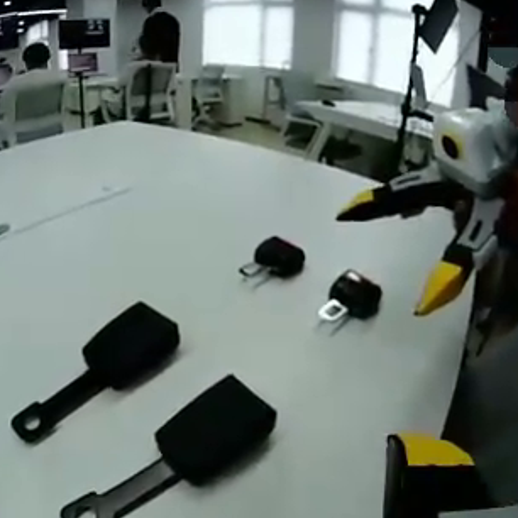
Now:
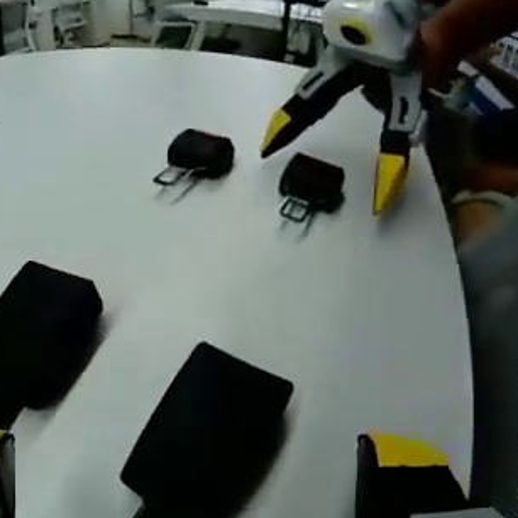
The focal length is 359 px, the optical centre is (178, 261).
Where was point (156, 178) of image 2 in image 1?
[241, 269]
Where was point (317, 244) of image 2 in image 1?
[346, 339]
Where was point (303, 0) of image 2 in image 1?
[418, 114]
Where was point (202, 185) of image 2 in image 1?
[273, 280]
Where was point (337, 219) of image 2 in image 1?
[368, 324]
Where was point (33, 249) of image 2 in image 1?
[142, 294]
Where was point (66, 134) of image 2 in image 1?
[185, 216]
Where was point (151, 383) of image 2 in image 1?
[195, 396]
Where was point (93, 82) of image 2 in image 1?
[216, 174]
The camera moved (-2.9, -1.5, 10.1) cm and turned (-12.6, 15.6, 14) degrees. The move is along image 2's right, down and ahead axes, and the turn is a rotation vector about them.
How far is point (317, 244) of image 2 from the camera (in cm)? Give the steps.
Match in image 1: (346, 339)
Lens distortion: too large to triangulate
Estimated depth ≈ 24.6 cm
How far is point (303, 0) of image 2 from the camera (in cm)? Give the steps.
Match in image 1: (418, 114)
Lens distortion: too large to triangulate
Estimated depth ≈ 135.8 cm
